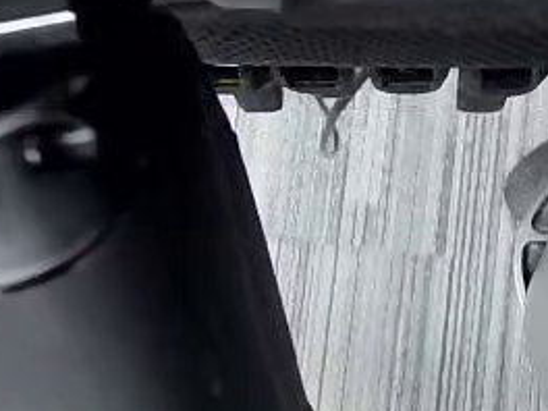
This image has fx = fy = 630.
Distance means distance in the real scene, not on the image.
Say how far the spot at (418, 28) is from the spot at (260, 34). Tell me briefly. Somewhere around 1.9 cm.
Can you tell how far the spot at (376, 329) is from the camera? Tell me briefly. About 58.1 cm.
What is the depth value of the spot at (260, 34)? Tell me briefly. Estimated at 7.5 cm.
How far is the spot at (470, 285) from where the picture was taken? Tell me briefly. Close to 55.3 cm.
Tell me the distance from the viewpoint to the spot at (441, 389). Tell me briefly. I'd estimate 55.8 cm.
